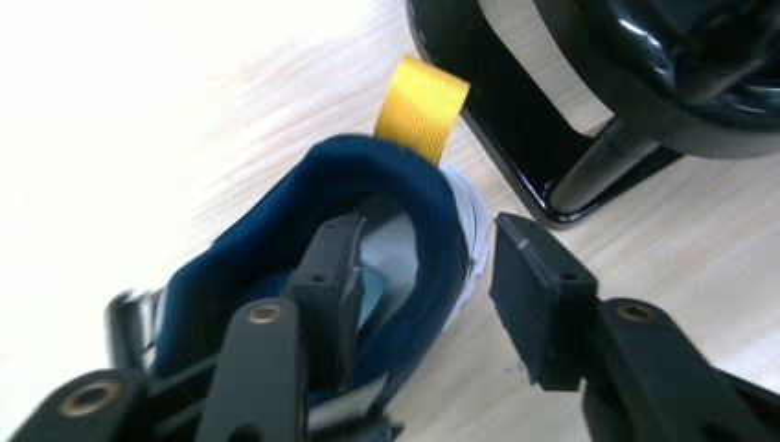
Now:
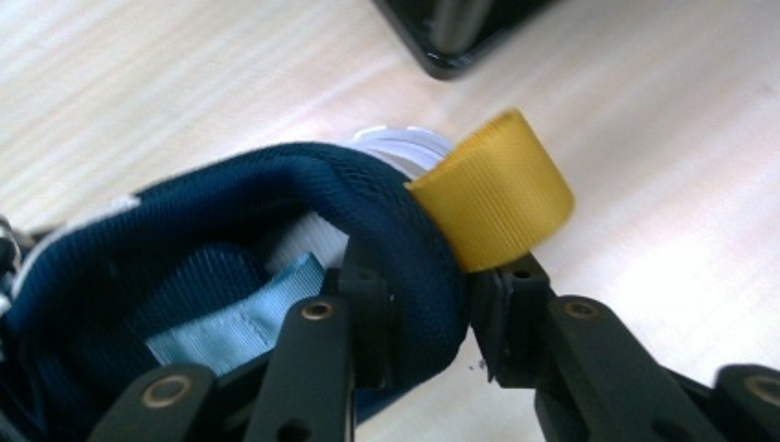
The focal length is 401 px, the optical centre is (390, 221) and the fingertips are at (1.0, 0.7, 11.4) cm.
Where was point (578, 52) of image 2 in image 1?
[673, 214]
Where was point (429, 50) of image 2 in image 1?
[543, 204]
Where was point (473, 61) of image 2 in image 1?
[579, 217]
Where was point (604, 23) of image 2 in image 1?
[697, 190]
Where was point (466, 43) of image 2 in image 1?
[582, 205]
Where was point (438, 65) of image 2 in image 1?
[548, 217]
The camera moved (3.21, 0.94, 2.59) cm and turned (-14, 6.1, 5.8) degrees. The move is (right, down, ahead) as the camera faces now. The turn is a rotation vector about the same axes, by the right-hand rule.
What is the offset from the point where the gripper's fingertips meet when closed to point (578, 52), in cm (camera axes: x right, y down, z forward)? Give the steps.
In image 1: (673, 214)
Lens distortion: small
Corrected for the turn = (673, 214) rotated by (14, -6.1, -5.8) degrees = (616, 91)
Parallax in y = 91 - 52 = 39 px
Pixels from centre = 91 - 221 = -130 px
Depth = (focal length * move down - pixels from centre * move ahead) / parallax = (401 * 0.94 - (-130) * 2.59) / 39 = (376.94 - (-336.7)) / 39 = 713.64 / 39 = 18.3 cm
Right of the camera = (x - centre x) * depth / focal length = (578 - 390) * 18.3 / 401 = 8.6 cm
Down from the camera = (y - centre y) * depth / focal length = (52 - 221) * 18.3 / 401 = -7.7 cm
Offset = (right, down, depth) - fingertips = (8.6, -7.7, 18.3) - (1.0, 0.7, 11.4) = (7.6, -8.4, 6.9) cm
Between the fingers? no
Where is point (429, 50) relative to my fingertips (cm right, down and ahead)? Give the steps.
In image 1: (543, 204)
Lens distortion: small
Corrected for the turn = (543, 204) rotated by (14, -6.1, -5.8) degrees = (494, 91)
Parallax in x = 494 - 429 = 65 px
Pixels from centre = 494 - 390 = 104 px
Depth = (focal length * move right - pixels from centre * move ahead) / parallax = (401 * 3.21 - 104 * 2.59) / 65 = (1287.21 - 269.36) / 65 = 1017.85 / 65 = 15.7 cm
Right of the camera = (x - centre x) * depth / focal length = (429 - 390) * 15.7 / 401 = 1.5 cm
Down from the camera = (y - centre y) * depth / focal length = (50 - 221) * 15.7 / 401 = -6.7 cm
Offset = (right, down, depth) - fingertips = (1.5, -6.7, 15.7) - (1.0, 0.7, 11.4) = (0.5, -7.4, 4.3) cm
Between the fingers? no
